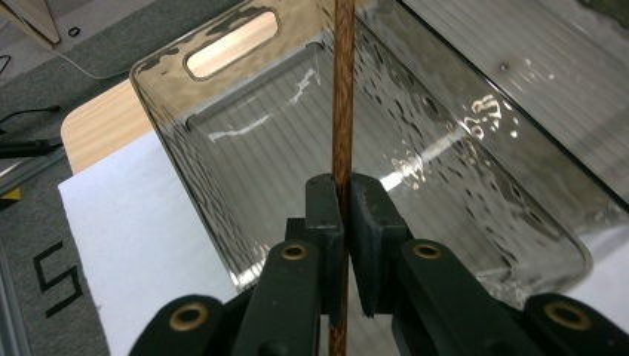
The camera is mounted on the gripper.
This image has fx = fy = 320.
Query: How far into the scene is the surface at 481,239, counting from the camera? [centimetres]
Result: 22.9 centimetres
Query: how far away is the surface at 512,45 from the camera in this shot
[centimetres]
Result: 27.8 centimetres
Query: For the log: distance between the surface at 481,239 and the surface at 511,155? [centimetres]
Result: 6.3 centimetres
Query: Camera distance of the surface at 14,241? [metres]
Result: 1.048 metres
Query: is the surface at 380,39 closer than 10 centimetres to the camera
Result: no
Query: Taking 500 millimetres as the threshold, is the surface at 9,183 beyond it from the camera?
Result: yes
